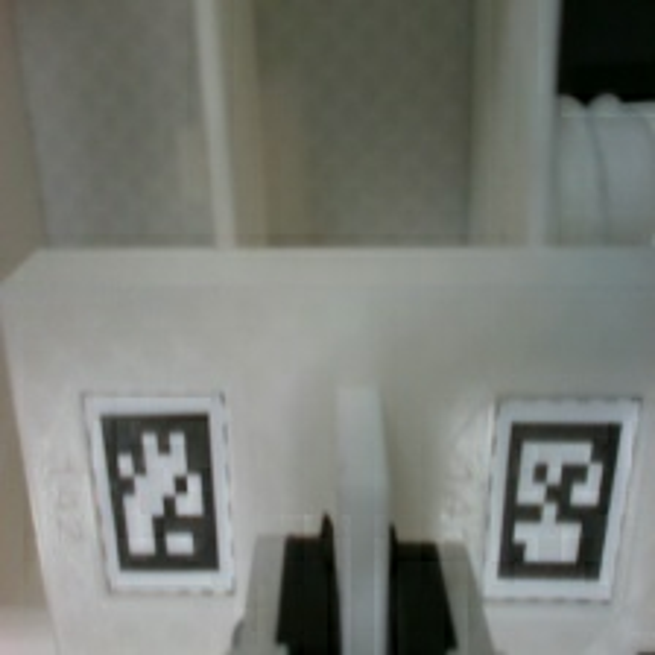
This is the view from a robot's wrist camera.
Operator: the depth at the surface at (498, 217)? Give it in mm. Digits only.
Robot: 107
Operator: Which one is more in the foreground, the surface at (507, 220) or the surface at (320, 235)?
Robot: surface at (507, 220)
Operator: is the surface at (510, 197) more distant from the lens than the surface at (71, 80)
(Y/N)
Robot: N
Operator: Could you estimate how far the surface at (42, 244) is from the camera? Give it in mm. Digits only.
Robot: 135
